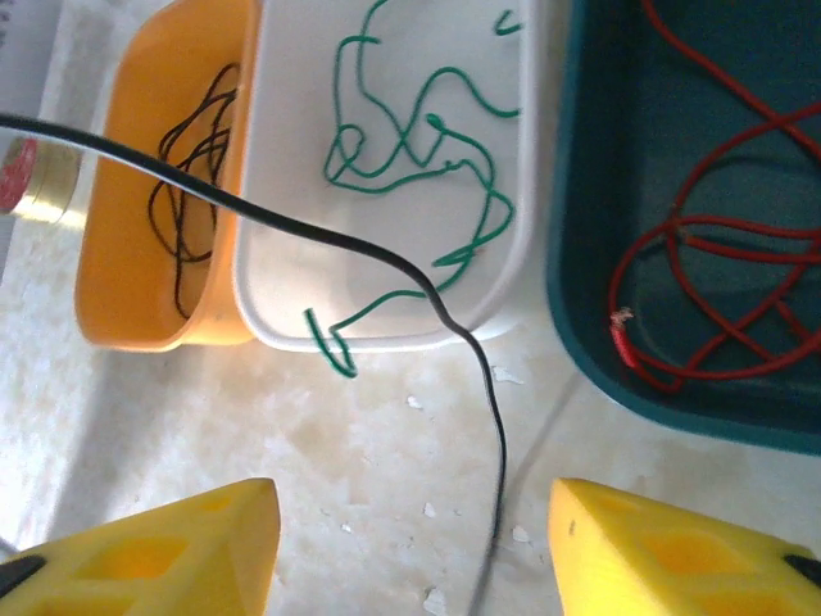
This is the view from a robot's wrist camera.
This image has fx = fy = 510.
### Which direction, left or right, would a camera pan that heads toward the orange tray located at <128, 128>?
left

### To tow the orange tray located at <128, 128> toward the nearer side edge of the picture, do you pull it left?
yes

